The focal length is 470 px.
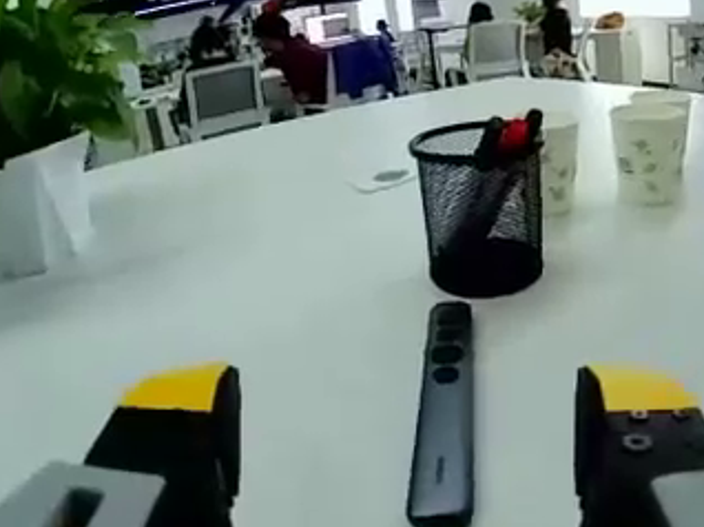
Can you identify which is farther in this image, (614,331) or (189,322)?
(189,322)

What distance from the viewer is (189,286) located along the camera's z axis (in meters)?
0.38

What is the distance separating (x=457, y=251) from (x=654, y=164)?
0.665ft

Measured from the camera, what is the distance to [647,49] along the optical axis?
12.554 ft

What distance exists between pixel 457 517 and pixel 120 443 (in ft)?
0.42

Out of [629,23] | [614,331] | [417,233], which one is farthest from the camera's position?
[629,23]

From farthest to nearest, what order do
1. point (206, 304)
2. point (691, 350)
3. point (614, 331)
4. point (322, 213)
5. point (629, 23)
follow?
point (629, 23) > point (322, 213) > point (206, 304) > point (614, 331) > point (691, 350)

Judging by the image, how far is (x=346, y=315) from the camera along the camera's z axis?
1.019 ft

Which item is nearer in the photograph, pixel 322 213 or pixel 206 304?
pixel 206 304

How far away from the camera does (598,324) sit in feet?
0.81

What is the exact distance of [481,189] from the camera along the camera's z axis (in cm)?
26.3

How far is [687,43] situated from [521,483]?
16.976 feet

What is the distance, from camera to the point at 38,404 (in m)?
0.25

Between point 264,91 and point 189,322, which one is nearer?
point 189,322

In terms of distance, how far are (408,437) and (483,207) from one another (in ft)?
0.46

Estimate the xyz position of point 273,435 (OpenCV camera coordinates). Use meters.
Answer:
(-0.040, 0.087, 0.223)

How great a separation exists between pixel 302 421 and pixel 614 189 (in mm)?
364

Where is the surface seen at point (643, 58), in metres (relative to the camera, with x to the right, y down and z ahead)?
(3.087, -2.049, 3.890)

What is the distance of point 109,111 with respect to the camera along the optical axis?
0.46 m

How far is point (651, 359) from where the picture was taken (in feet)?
0.68

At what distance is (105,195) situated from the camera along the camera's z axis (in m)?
0.69

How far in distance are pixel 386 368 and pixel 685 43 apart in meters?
5.15

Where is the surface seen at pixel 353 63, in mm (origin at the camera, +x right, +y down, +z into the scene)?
(-5, -1066, 2343)
